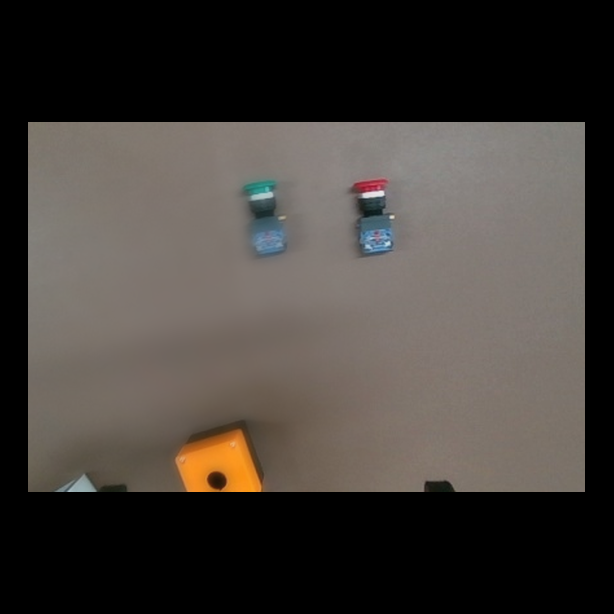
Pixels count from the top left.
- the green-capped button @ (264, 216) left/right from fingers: 36 mm to the left.
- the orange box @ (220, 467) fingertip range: 407 mm.
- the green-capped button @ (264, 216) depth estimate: 548 mm.
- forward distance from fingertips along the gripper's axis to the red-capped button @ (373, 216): 389 mm.
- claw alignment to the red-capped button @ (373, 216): 81 mm to the right / 114 mm up.
